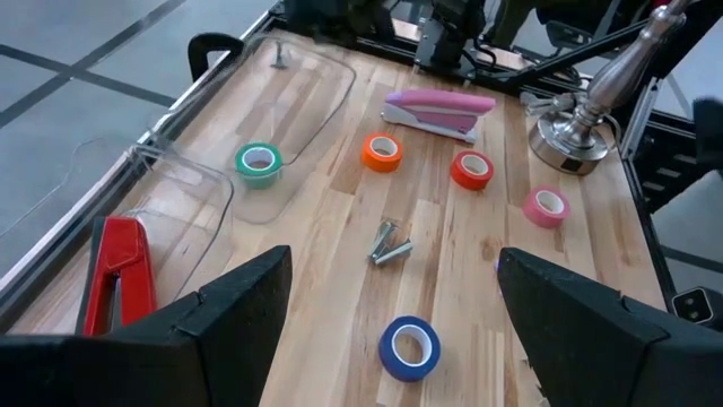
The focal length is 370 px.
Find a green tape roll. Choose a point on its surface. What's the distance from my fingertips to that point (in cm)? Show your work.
Where the fingertips would meet: at (397, 270), depth ≈ 11.0 cm
Green tape roll: at (257, 156), depth ≈ 49.7 cm
Ahead = object depth - fingertip depth = 49.7 - 11.0 = 38.7 cm
Right of the fingertips ≈ -15.5 cm
Down from the fingertips ≈ -8.7 cm
Total distance = √(ahead² + right² + down²) = √(38.7² + (-15.5)² + (-8.7)²) = 42.6 cm
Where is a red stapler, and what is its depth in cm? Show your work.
Position in the image: (119, 297)
Edges: (89, 273), (152, 284)
Size in pixels = √((152 - 89)² + (284 - 273)²) = 64 px
Physical size ≈ 6.0 cm
Depth = focal length · physical size / size in pixels = 370 · 6.0 / 64 = 34.7 cm
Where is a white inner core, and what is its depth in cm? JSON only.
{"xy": [408, 329], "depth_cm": 39.1}
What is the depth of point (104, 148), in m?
1.562
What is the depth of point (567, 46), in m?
2.088
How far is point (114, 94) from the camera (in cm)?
179.8
